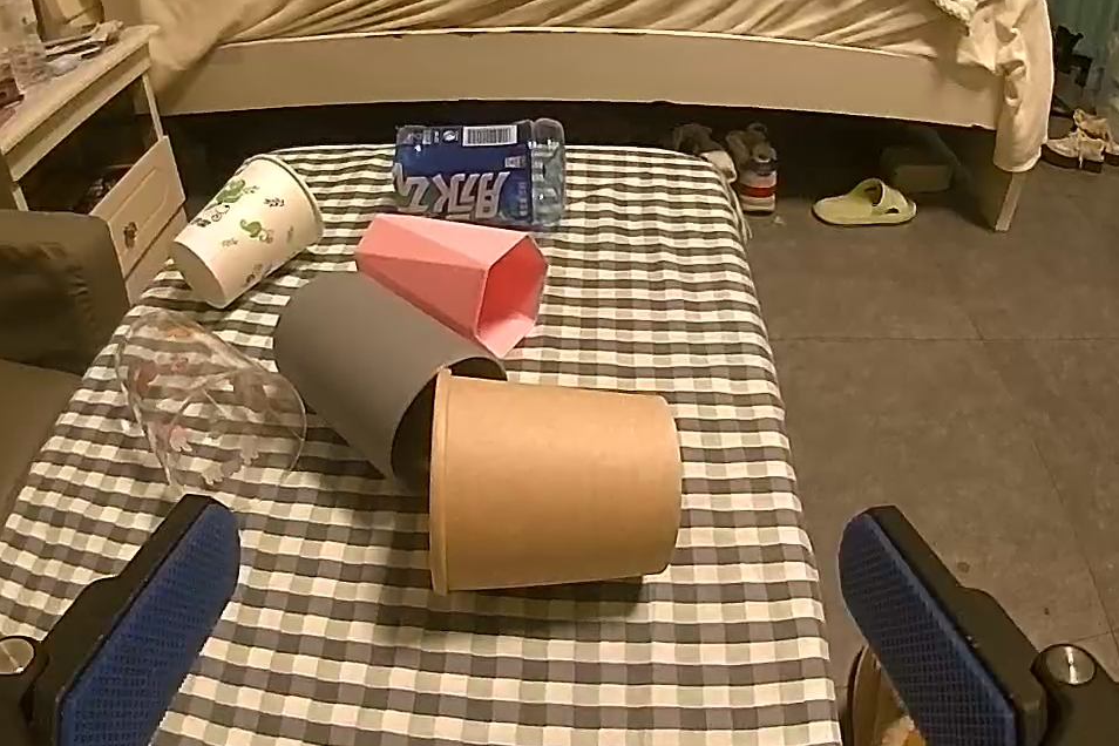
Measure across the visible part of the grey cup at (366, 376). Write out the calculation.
Real size ≈ 6.7 cm
Opposite edges: (330, 425), (418, 309)
Size in the image = √((418 − 330)² + (425 − 309)²) = 146 px
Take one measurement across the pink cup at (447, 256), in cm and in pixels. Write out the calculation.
Real size ≈ 10.6 cm
Opposite edges: (380, 215), (537, 312)
Size in the image = √((537 − 380)² + (312 − 215)²) = 185 px
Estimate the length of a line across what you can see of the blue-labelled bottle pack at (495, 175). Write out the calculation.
Real size ≈ 11.1 cm
Opposite edges: (393, 175), (565, 175)
Size in the image = 565 − 393 = 172 px
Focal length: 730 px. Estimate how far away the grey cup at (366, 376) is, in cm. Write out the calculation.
Depth = focal length × real size / size in the image = 730 × 6.7 / 146 = 33.5 cm
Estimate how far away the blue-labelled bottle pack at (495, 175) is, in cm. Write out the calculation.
Depth = focal length × real size / size in the image = 730 × 11.1 / 172 = 47.1 cm
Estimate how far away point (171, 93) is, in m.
1.31
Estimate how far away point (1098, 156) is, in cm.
170.4
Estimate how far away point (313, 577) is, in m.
0.29
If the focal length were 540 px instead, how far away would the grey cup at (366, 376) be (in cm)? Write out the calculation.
Depth = focal length × real size / size in the image = 540 × 6.7 / 146 = 24.8 cm
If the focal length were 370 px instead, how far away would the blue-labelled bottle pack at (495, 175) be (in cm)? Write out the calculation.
Depth = focal length × real size / size in the image = 370 × 11.1 / 172 = 23.9 cm
